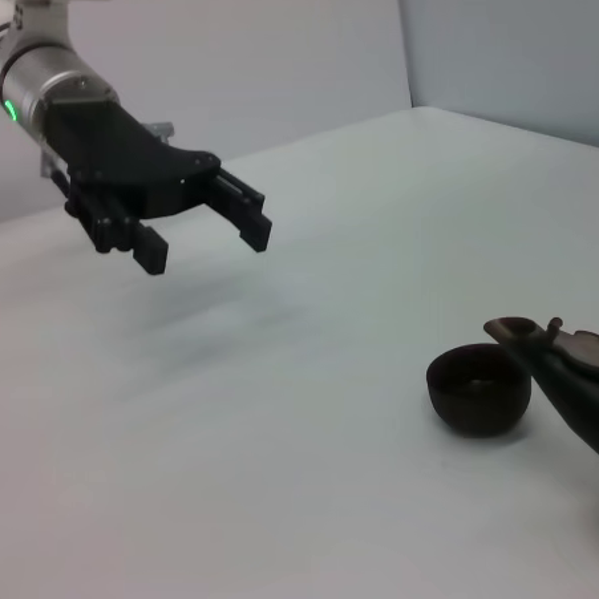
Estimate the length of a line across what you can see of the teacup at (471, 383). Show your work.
Real size ≈ 5.4 cm
Opposite edges: (443, 353), (513, 427)
Size in pixels = √((513 - 443)² + (427 - 353)²) = 102 px
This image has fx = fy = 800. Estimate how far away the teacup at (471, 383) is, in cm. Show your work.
Depth = focal length × real size / size in pixels = 800 × 5.4 / 102 = 42.4 cm
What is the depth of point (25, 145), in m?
0.820
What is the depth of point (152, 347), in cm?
52.7
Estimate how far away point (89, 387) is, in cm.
49.1
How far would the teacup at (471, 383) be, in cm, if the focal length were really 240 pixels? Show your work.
Depth = focal length × real size / size in pixels = 240 × 5.4 / 102 = 12.7 cm
